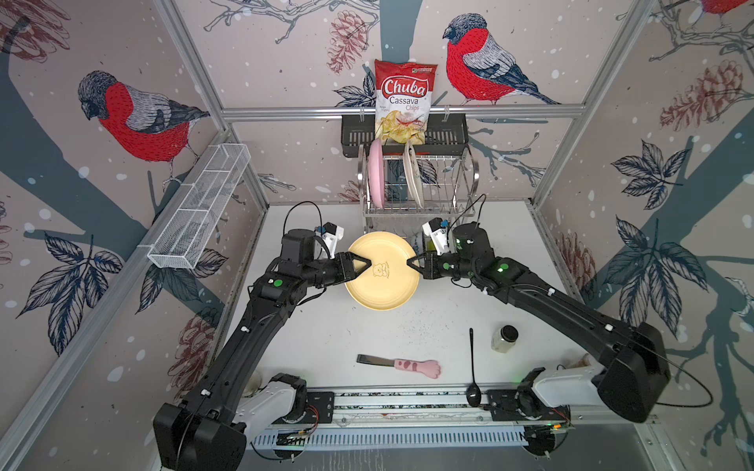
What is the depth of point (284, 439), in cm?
72.3
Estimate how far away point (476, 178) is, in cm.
76.5
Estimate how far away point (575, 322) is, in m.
0.467
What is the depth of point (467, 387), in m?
0.777
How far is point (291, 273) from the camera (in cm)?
57.2
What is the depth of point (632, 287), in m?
0.786
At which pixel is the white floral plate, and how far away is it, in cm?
(411, 159), 86.2 cm
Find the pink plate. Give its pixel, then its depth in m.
(376, 163), 0.712 m
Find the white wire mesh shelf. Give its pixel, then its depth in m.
(195, 209), 0.788 m
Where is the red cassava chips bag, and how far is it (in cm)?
(403, 94), 84.1 cm
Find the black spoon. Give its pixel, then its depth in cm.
(474, 397), 76.2 cm
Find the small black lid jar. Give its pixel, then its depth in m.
(503, 339), 0.773 m
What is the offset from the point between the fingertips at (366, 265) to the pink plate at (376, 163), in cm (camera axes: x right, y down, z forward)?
2.5, -25.7, -2.0
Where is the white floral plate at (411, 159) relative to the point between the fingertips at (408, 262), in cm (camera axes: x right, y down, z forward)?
1.7, -30.0, 9.8
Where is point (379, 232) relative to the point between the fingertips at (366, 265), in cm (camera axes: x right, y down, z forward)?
3.4, -8.3, 1.9
